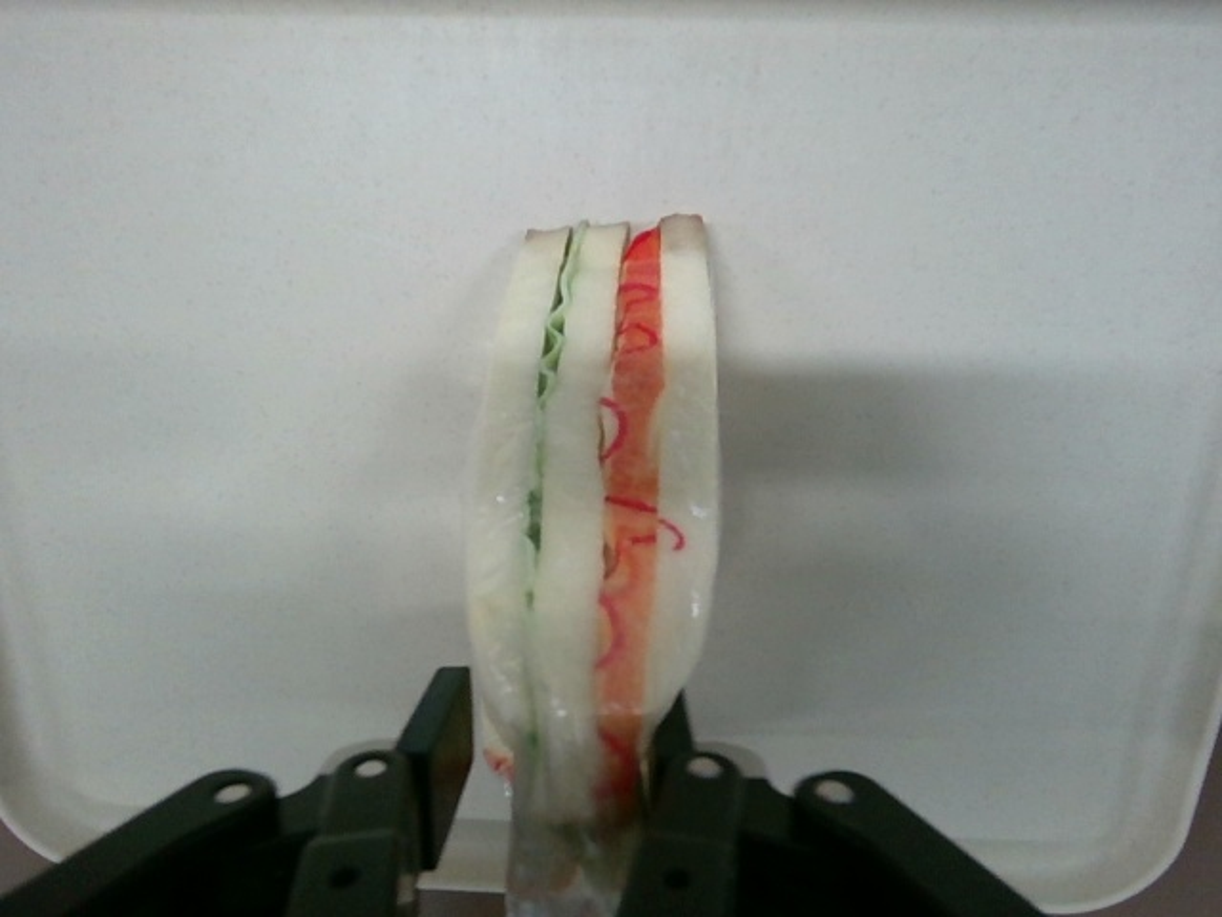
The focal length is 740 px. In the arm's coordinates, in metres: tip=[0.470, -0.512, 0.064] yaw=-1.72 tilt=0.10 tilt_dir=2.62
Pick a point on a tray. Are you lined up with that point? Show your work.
Tray: pixel (955, 383)
Spot straight below the gripper: (561, 705)
Error right in the picture ≈ 0.103 m
Error up in the picture ≈ 0.062 m
Picture right, in the arm's axes = (cos(yaw), sin(yaw)) = (cos(-1.72), sin(-1.72)) = (-0.149, -0.989)
Picture up, in the arm's axes = (-sin(yaw), cos(yaw)) = (0.989, -0.149)
Move = error right · picture right + error up · picture up = 0.103 · (-0.149, -0.989) + 0.062 · (0.989, -0.149) = (0.046, -0.111) m
Target = tip + move = (0.470, -0.512) + (0.046, -0.111) = (0.516, -0.623) m
Length of the move = √(0.046² + (-0.111)²) = 0.120 m
Lined up (within 0.02 m)? 0.120 ≥ 0.02, so no
